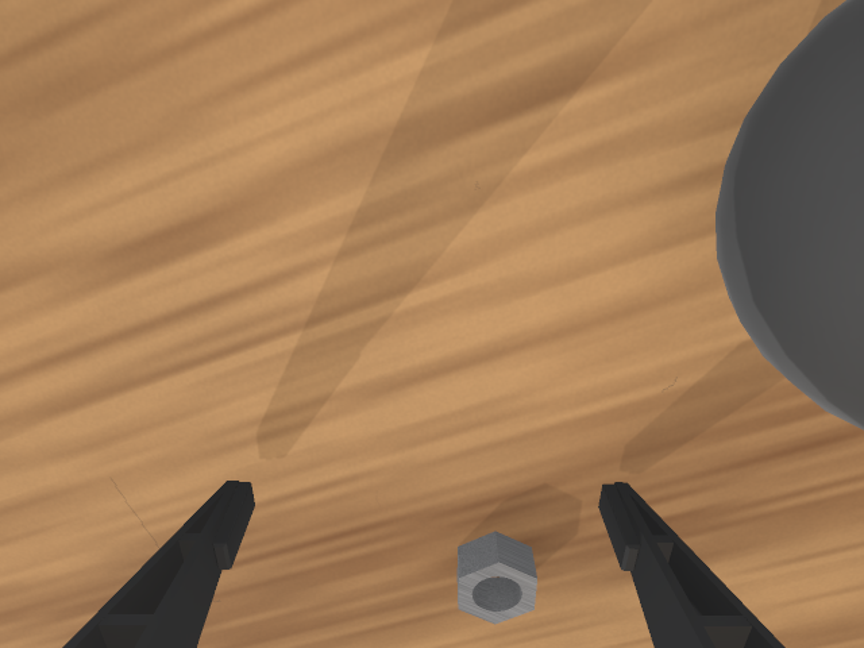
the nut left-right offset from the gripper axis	1.5 cm to the right
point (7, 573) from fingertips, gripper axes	9.6 cm to the left, 2.9 cm down, 0.5 cm forward
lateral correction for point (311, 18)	left
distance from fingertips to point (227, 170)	6.9 cm
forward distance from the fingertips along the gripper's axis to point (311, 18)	0.6 cm
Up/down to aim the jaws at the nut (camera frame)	down
